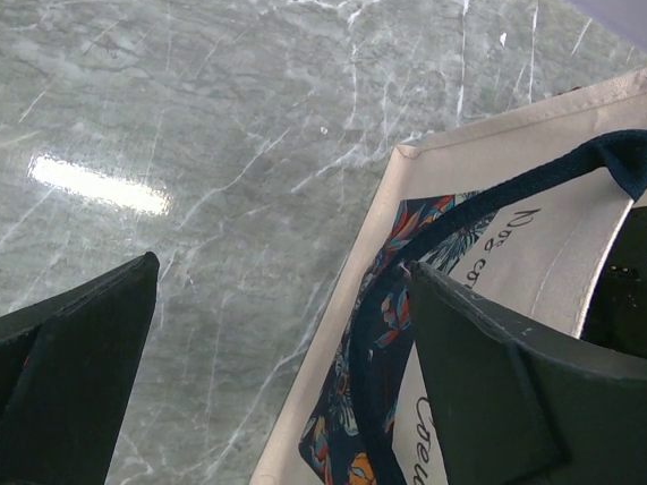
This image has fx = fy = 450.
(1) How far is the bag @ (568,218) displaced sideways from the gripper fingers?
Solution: Looks like 4.8 inches to the right.
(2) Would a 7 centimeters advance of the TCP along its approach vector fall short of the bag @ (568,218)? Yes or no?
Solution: no
